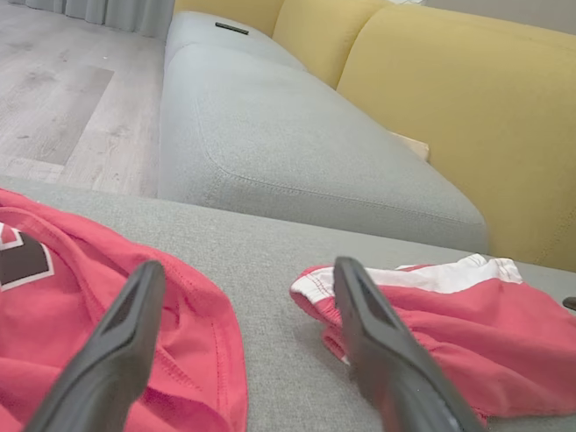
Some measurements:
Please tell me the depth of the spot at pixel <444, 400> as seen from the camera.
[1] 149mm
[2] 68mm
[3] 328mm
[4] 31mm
[2] 68mm
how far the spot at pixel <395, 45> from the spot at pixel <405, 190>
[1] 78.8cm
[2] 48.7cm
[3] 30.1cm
[1] 78.8cm
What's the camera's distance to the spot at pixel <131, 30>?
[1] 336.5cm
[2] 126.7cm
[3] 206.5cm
[1] 336.5cm
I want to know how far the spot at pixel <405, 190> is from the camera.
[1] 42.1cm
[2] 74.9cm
[2] 74.9cm
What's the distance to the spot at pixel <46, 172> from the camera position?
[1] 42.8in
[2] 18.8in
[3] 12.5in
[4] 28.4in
[1] 42.8in
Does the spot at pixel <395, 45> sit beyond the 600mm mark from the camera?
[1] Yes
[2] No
[1] Yes
